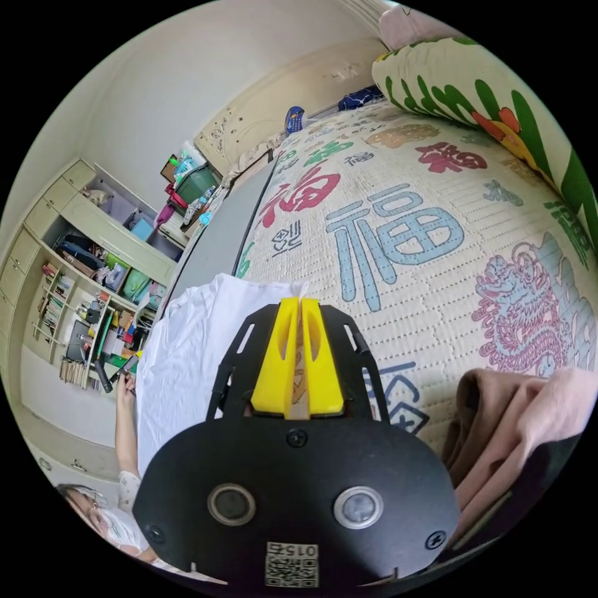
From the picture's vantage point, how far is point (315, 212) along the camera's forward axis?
27.1 cm

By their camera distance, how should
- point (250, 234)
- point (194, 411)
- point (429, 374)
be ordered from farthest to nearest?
point (250, 234) → point (194, 411) → point (429, 374)

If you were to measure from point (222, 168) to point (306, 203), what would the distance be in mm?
1904

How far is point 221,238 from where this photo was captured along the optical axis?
517 mm

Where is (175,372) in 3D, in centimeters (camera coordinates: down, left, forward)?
(14.4, 26.5, 30.2)

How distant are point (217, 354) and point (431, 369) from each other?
27.4cm

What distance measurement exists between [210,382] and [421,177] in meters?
0.441

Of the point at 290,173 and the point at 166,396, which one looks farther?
the point at 290,173

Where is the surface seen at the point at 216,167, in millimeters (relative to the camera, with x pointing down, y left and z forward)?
(-1484, 909, 1429)

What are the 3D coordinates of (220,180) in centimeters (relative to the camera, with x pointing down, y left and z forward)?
(-140.1, 90.4, 158.6)

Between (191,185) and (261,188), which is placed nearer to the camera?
(261,188)

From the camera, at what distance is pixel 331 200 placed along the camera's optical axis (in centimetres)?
26.3

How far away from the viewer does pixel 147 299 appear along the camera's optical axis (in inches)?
60.54

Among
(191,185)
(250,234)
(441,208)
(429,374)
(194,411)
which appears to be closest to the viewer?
(429,374)

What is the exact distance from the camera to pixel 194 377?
0.849 feet

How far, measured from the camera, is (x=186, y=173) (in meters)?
1.268

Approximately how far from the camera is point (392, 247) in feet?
0.538

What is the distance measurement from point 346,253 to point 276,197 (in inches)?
13.12

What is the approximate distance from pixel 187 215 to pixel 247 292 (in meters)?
1.889

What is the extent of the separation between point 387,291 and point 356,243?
7.7 cm

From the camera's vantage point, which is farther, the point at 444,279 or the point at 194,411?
the point at 194,411

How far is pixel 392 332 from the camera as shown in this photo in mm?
133

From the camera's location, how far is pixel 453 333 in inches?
4.03
